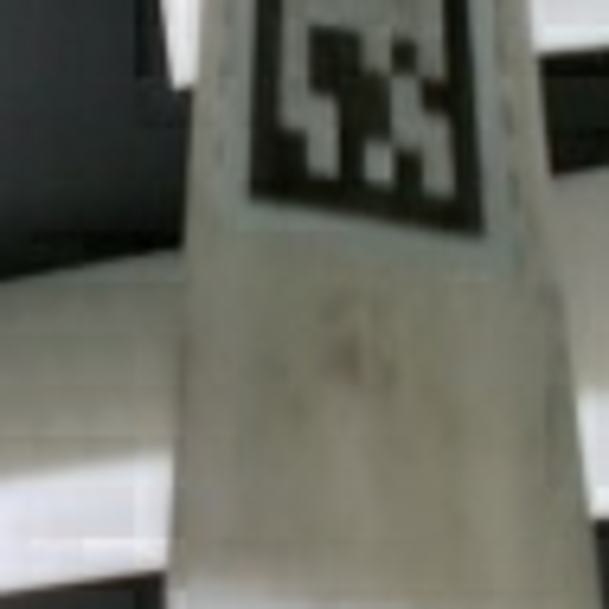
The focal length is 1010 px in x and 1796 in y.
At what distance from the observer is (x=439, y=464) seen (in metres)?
0.077

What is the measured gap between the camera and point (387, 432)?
0.077m

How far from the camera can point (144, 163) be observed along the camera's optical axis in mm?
195

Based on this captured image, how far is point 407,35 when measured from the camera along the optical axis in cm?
9.3

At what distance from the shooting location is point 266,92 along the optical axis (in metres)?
0.088

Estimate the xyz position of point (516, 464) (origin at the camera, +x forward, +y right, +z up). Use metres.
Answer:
(0.078, 0.016, -0.007)

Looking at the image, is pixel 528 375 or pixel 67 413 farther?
pixel 67 413

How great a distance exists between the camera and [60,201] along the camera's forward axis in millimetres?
200

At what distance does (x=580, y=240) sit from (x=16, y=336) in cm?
11.0

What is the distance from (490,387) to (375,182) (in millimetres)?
14

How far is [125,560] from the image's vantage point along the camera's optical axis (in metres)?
0.197

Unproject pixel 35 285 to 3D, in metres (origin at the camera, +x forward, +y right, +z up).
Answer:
(0.207, -0.056, 0.002)

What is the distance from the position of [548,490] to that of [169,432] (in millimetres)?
119

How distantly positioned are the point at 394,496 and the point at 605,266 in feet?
0.396

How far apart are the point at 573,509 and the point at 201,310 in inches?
1.15

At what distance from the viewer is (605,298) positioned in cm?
18.3

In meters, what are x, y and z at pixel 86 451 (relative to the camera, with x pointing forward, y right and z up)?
(0.190, -0.041, -0.016)

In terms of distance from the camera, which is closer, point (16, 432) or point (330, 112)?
point (330, 112)

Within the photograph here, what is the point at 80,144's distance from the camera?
0.632 ft

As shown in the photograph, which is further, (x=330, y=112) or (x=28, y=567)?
(x=28, y=567)
